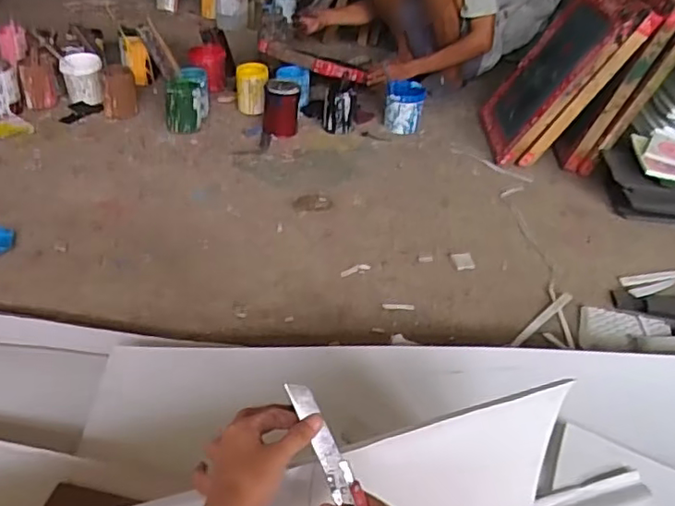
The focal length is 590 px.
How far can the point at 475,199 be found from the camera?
148.2 cm

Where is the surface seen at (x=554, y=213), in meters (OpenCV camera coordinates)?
(0.506, -0.092, 1.419)

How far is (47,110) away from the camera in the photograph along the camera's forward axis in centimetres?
177.4

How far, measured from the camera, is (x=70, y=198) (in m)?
1.377

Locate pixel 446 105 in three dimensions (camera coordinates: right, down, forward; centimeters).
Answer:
(36.2, -49.2, 200.3)

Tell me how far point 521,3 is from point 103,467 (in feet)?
7.351

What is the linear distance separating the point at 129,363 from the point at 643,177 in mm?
1262

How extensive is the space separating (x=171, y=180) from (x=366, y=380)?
2.794 ft

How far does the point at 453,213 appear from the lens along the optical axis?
1.435 metres

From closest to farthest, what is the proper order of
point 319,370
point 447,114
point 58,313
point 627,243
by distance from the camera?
point 319,370 < point 58,313 < point 627,243 < point 447,114

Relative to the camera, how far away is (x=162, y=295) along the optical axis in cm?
113.4

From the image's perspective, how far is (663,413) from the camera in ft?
3.547

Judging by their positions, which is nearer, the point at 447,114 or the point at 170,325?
the point at 170,325

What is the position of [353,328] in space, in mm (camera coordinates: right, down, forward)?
(29, 142, 1120)

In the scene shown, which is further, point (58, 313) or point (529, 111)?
point (529, 111)

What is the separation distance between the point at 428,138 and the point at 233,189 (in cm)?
64.0

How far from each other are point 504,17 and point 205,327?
1828mm

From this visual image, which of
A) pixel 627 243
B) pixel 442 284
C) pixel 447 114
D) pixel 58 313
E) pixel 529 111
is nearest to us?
pixel 58 313

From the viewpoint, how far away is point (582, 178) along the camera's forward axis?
5.317 ft

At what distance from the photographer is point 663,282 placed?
4.170 feet

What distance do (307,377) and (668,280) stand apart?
85.6 centimetres

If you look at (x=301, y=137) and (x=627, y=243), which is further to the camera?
(x=301, y=137)

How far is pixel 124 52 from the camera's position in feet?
6.474
